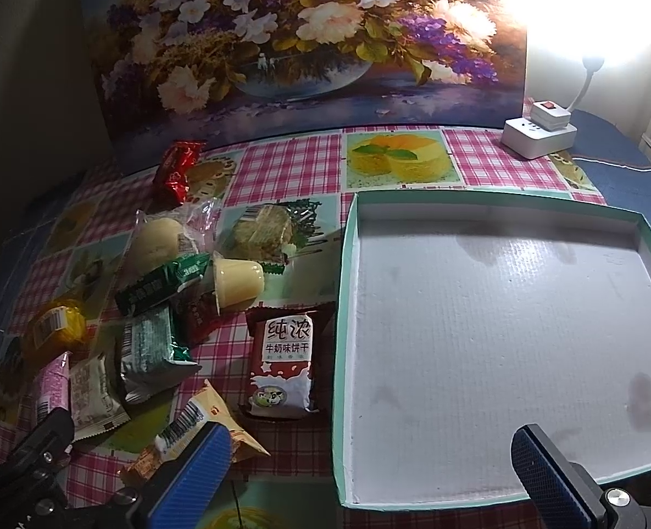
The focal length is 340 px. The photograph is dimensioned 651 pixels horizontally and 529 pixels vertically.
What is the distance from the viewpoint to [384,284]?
249mm

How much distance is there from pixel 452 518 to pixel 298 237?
24.9 cm

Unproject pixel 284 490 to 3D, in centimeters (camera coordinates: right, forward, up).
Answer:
(-2.9, 16.9, -13.3)

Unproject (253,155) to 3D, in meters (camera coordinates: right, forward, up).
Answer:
(-0.092, 0.407, 0.139)

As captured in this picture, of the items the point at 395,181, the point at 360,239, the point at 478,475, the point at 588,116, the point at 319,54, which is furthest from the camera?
the point at 588,116

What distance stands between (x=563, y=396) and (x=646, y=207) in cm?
30.4

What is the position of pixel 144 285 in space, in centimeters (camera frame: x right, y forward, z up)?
(-14.4, 24.0, -1.1)

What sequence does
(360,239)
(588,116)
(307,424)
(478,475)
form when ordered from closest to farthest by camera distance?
(478,475) → (307,424) → (360,239) → (588,116)

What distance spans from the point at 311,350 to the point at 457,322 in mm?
103

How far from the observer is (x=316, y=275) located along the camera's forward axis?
10.60 inches

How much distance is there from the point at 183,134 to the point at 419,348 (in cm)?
42.7

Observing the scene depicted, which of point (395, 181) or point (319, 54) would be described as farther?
point (319, 54)

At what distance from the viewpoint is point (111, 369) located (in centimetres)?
23.5

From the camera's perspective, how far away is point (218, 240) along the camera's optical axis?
0.313 m

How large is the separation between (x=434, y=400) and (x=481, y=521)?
0.272 ft

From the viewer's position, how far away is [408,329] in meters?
0.223

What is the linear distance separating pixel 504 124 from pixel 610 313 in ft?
0.956

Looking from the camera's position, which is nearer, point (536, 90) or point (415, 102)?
point (415, 102)

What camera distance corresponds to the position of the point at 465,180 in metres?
0.317

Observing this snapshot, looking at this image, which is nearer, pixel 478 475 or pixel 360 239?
pixel 478 475

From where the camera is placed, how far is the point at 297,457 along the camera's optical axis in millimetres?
182

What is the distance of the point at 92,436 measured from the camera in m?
0.209

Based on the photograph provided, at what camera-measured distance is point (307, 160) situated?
37.8cm
